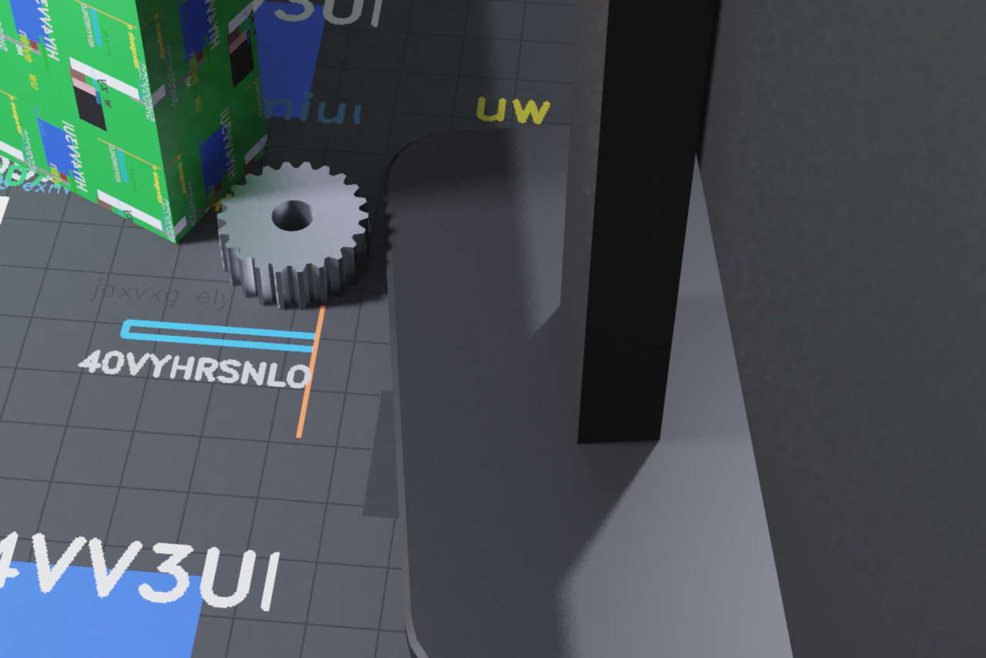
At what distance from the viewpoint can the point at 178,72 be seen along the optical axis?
0.614m

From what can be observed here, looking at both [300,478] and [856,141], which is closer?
[856,141]

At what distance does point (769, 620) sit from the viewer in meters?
0.557

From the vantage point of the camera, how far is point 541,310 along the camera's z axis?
0.629 metres

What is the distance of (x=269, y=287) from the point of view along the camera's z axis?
0.637 meters

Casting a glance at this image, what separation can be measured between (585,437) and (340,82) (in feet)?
0.611

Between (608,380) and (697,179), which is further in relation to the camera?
(697,179)

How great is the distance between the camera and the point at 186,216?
65.6 centimetres

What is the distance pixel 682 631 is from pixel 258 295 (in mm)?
181

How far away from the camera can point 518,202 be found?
0.659 metres

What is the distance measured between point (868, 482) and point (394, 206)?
336 millimetres

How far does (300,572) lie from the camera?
577 mm

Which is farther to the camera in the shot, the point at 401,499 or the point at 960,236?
the point at 401,499

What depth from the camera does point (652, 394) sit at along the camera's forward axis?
57.9 centimetres

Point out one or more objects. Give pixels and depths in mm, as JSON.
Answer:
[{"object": "gear", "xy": [294, 235], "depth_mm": 637}]

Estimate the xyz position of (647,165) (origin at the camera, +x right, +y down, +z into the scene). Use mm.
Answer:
(39, -42, 505)

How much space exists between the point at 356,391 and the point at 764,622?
149 millimetres

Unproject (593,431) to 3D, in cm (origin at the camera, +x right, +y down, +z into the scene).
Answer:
(3.0, 3.1, 59.1)
